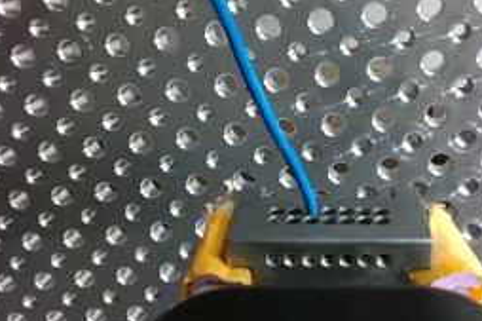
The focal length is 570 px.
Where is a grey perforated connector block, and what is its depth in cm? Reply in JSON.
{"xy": [353, 245], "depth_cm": 11.3}
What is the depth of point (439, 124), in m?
0.22
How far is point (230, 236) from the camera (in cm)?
11.6
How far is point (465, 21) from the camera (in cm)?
20.6
